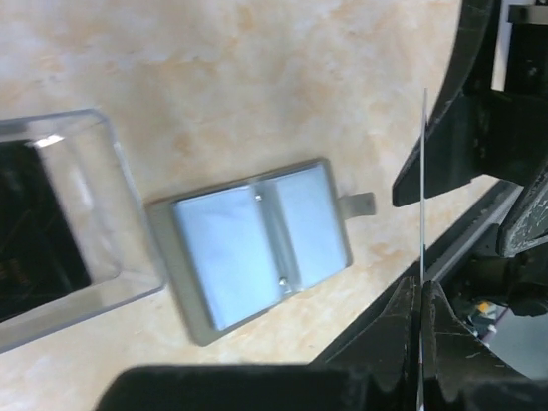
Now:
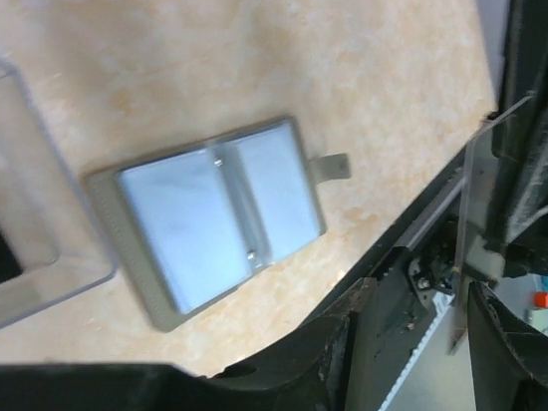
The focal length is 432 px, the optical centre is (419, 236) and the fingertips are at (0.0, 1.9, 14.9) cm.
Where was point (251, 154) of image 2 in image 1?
[287, 190]
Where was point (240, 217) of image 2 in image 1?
[274, 247]
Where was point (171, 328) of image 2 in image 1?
[206, 343]
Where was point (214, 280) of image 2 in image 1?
[248, 302]
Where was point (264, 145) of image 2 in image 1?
[299, 183]
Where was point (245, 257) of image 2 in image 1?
[277, 283]
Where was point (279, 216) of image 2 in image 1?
[309, 247]
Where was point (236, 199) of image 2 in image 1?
[271, 229]
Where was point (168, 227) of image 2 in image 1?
[212, 252]
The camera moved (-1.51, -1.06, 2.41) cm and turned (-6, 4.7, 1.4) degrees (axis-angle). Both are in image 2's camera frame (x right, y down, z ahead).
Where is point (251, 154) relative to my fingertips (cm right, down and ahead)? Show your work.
Match in image 1: (287, 190)
Lens distortion: small
Without the rotation = (287, 190) rotated by (6, -4.7, -1.4) degrees = (243, 145)
Parallax in y = 145 − 154 = -9 px, too small to triangulate
Depth ≈ 30.9 cm
Right of the camera = (x − centre x) × depth / focal length = (251 − 419) × 30.9 / 432 = -12.0 cm
Down from the camera = (y − centre y) × depth / focal length = (154 − 236) × 30.9 / 432 = -5.9 cm
Offset = (right, down, depth) − fingertips = (-12.0, -5.9, 30.9) − (0.0, 1.9, 14.9) = (-12.0, -7.8, 16.0) cm
Would the fingertips close on that exact spot? no
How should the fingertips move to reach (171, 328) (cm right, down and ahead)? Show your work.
Match in image 1: (206, 343)
Lens distortion: small
Without the rotation = (206, 343) rotated by (6, -4.7, -1.4) degrees = (167, 305)
Parallax in y = 305 − 328 = -23 px
Pixels from centre = 305 − 236 = 69 px
Depth = (focal length × move down − pixels from centre × move ahead) / parallax = (432 × (-1.06) − 69 × 2.41) / (-23) = (-457.92 − 166.29) / (-23) = -624.21 / (-23) = 27.1 cm
Right of the camera ≈ -15.8 cm
Down from the camera ≈ 5.8 cm
Offset = (right, down, depth) − fingertips = (-15.8, 5.8, 27.1) − (0.0, 1.9, 14.9) = (-15.8, 3.9, 12.2) cm
Would the fingertips close on that exact spot? no
